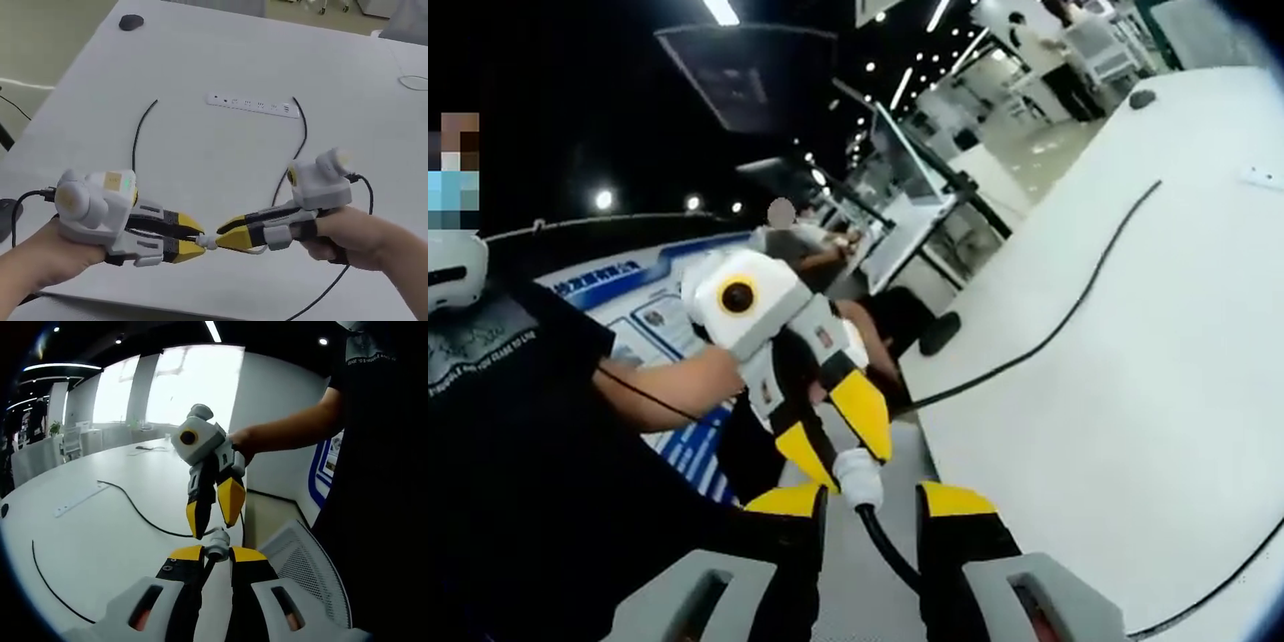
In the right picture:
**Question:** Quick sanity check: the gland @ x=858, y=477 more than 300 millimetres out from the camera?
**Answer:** No

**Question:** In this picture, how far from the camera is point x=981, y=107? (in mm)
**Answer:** 3817 millimetres

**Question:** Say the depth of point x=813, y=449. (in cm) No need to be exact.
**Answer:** 15 centimetres

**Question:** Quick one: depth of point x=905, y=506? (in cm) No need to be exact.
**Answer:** 32 centimetres

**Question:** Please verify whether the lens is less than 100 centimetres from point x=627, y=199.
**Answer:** No

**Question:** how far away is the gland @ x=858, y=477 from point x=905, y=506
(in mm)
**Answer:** 251 millimetres

